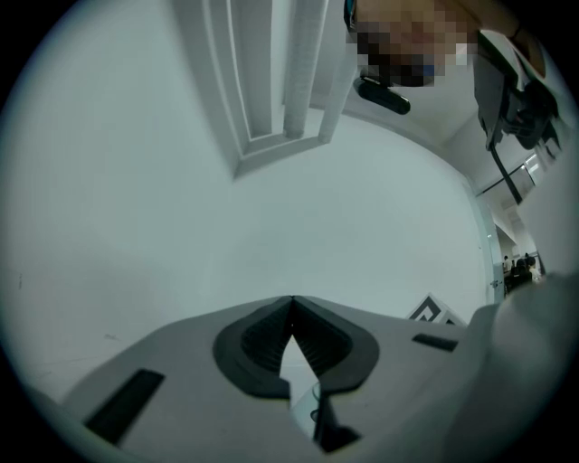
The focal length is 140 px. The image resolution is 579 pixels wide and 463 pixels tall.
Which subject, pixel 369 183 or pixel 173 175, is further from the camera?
pixel 369 183

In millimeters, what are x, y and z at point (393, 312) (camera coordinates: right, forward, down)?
(452, 462, 359)

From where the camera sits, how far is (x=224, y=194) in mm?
602

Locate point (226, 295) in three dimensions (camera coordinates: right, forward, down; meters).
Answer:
(-0.258, 0.490, 0.259)

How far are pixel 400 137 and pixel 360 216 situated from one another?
1.078 meters

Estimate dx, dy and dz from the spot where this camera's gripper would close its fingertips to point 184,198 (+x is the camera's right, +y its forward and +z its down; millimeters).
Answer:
(-323, 228, -149)

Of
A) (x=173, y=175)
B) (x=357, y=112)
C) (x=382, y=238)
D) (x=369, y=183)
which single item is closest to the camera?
(x=173, y=175)

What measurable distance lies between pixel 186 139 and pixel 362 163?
87.3 centimetres

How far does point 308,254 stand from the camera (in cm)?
54.7

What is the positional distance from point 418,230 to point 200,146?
1070 millimetres

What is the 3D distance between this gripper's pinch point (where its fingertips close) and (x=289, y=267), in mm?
431

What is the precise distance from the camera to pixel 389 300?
0.479 meters

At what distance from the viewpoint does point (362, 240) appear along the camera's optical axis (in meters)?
0.569

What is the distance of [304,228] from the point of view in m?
0.583

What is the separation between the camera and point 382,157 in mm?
770

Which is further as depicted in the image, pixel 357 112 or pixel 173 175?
pixel 357 112

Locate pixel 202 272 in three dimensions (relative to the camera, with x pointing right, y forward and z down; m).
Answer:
(-0.351, 0.473, 0.166)

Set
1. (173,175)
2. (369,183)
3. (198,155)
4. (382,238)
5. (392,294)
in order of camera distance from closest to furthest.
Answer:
(173,175)
(198,155)
(392,294)
(382,238)
(369,183)

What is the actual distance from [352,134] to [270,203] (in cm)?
83.6

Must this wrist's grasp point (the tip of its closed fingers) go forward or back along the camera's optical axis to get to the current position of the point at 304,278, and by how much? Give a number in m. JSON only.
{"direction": "forward", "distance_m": 0.407}

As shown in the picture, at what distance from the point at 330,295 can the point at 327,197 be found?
439mm

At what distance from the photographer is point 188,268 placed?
1.283 ft

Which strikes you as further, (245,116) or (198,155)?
(245,116)

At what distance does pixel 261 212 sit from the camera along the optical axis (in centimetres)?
60.3

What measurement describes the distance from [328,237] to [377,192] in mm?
408

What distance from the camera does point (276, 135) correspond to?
0.787m

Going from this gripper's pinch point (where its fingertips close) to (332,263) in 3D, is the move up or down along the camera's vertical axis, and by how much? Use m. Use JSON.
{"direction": "down", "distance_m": 0.081}
